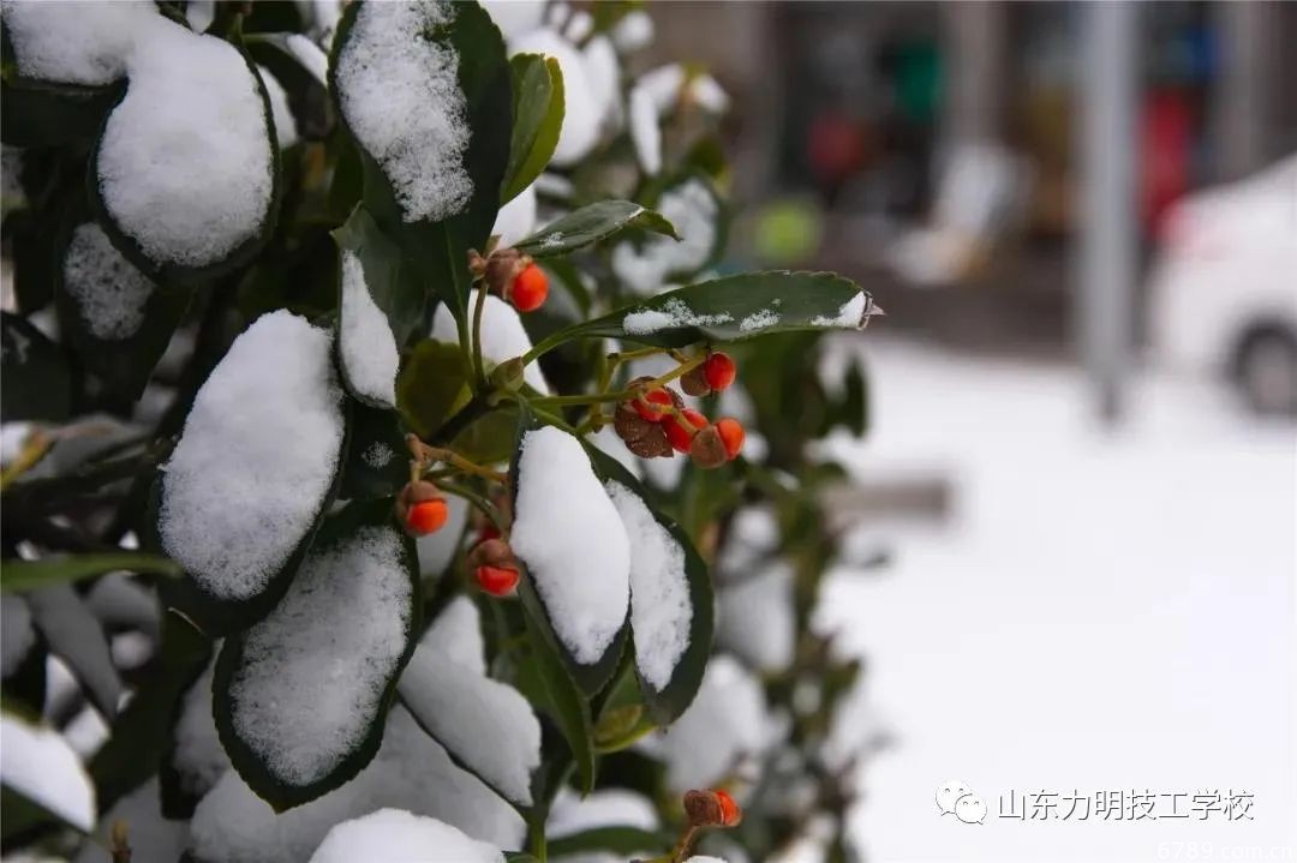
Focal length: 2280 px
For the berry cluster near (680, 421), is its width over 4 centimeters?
No.
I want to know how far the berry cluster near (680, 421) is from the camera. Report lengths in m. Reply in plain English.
The distance from the camera to the berry cluster near (680, 421) is 0.413 meters.
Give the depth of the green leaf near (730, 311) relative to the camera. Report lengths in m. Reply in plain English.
The distance between the lens and the green leaf near (730, 311) is 0.402 meters.
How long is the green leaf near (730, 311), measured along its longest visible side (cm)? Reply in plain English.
End to end, the green leaf near (730, 311) spans about 6.0 centimeters.
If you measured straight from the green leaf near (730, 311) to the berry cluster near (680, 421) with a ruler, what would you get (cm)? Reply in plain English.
Going straight from the green leaf near (730, 311) to the berry cluster near (680, 421) covers 2.4 centimeters.
